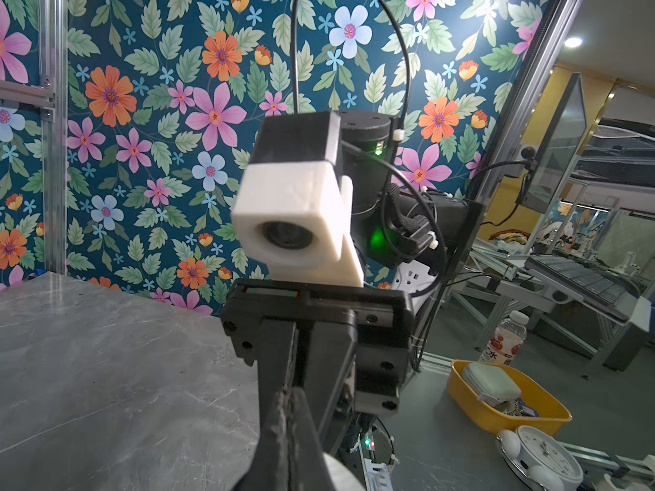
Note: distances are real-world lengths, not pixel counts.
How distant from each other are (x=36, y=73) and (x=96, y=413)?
673 mm

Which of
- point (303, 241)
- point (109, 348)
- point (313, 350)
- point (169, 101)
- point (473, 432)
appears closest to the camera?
point (303, 241)

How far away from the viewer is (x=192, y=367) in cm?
52.3

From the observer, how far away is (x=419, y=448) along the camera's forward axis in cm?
55.3

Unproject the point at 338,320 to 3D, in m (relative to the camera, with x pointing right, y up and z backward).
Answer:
(0.004, -0.034, -0.134)

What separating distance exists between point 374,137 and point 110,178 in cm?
74.2

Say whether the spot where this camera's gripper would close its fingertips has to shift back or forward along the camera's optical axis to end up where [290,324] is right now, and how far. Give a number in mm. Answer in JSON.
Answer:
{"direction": "forward", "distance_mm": 42}

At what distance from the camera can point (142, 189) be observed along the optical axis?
0.645 metres

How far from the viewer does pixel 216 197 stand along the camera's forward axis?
67.2cm

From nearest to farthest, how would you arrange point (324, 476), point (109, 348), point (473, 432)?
1. point (324, 476)
2. point (109, 348)
3. point (473, 432)

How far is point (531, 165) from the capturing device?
1.712 ft

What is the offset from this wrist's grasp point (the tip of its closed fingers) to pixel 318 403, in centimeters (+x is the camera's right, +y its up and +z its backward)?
(1.0, -0.9, -2.0)

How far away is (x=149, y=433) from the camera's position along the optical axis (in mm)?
387

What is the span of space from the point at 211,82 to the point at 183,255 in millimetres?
409

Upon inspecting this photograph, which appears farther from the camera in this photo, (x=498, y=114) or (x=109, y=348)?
(x=498, y=114)

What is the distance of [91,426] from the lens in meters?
0.363

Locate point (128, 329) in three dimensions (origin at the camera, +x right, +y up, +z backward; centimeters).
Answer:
(-43.9, -17.3, -54.8)

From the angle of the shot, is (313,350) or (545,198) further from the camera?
(545,198)

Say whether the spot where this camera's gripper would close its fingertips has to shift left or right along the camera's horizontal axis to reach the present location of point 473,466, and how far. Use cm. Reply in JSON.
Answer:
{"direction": "right", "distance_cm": 28.7}

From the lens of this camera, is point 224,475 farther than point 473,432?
No

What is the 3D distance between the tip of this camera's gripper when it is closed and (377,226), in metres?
0.175

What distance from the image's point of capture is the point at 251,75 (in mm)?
603

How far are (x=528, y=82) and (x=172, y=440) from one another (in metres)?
0.926

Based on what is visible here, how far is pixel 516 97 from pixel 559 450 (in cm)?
68.5

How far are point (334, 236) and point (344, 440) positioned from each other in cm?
43.1

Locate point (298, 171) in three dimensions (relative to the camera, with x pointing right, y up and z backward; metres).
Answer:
(-0.010, 0.022, -0.086)

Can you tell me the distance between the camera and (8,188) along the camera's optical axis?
507mm
